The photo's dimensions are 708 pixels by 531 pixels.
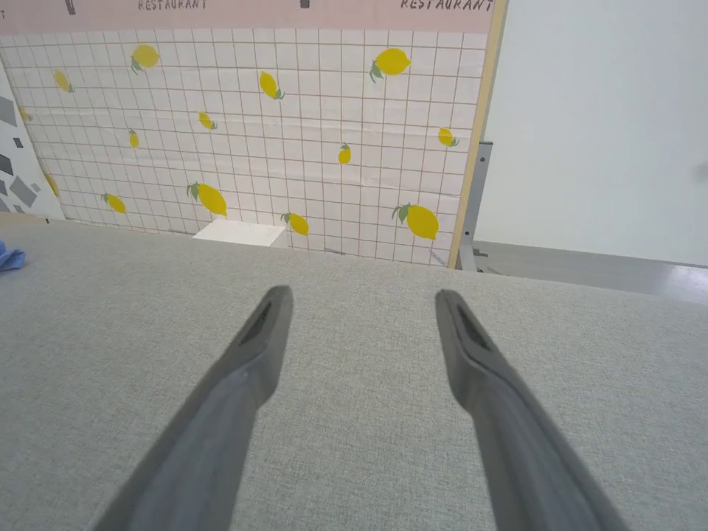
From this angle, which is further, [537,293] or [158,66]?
[158,66]

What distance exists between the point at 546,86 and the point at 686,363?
0.791 meters

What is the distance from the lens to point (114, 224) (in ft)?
3.744

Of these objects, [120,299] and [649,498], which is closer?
[649,498]

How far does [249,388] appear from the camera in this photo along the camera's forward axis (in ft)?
0.251

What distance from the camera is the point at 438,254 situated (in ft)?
3.159

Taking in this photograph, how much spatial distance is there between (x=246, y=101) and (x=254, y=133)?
0.250 ft

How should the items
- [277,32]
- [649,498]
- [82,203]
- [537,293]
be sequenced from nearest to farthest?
1. [649,498]
2. [537,293]
3. [277,32]
4. [82,203]

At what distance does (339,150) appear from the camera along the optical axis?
88.2 cm

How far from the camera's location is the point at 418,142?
2.724 feet

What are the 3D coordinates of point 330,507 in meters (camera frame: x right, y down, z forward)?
(-0.013, 0.136, 0.203)

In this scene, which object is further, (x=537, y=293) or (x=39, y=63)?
(x=39, y=63)

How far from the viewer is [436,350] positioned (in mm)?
309

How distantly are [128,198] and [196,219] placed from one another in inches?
8.98

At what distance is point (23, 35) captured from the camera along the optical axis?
35.04 inches

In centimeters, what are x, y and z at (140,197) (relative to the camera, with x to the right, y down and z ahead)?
(-64.3, -20.6, 108.3)

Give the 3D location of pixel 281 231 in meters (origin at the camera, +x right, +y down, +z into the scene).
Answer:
(-0.202, -0.095, 1.014)

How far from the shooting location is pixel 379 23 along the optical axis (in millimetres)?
731

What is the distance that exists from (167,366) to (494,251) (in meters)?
1.035

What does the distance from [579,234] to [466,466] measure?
40.50 inches

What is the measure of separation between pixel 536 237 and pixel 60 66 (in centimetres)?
139.4

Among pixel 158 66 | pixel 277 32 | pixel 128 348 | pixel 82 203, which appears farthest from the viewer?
pixel 82 203

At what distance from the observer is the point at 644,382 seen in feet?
0.955
